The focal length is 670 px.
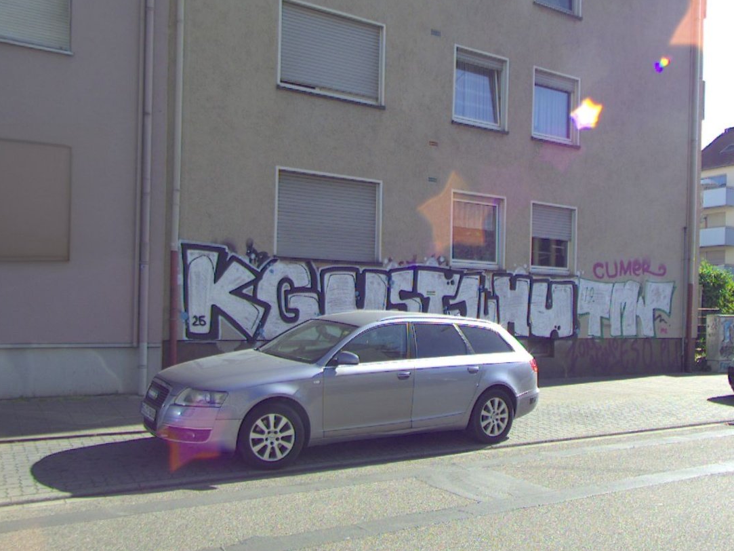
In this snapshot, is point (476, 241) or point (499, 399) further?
point (476, 241)

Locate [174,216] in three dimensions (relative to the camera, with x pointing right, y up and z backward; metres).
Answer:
(-2.98, 0.86, -10.32)

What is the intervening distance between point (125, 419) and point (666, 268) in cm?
1360

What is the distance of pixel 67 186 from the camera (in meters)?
9.54

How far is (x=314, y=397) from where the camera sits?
6601 millimetres

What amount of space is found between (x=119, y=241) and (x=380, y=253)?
4.61 m

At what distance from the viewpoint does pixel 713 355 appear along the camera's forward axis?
1719 centimetres

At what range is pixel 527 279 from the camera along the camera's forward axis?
46.3 ft

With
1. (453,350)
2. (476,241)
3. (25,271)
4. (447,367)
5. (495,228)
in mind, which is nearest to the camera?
(447,367)

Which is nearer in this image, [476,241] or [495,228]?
[495,228]

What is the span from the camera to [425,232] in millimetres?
12835

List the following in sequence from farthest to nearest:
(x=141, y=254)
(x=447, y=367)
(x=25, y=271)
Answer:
(x=141, y=254)
(x=25, y=271)
(x=447, y=367)

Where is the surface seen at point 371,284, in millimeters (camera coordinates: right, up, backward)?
(72, -168, -12186)

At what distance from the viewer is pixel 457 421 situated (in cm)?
770

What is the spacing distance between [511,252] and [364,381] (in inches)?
310

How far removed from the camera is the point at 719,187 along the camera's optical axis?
49267 mm

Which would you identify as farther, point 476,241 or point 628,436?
point 476,241

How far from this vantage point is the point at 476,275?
44.4 feet

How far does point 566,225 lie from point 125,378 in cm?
988

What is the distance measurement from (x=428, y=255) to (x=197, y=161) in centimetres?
472

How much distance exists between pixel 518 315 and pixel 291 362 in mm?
8424

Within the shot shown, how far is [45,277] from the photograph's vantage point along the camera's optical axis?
933cm

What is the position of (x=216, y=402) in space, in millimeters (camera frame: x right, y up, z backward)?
(-1401, -1134, -6139)
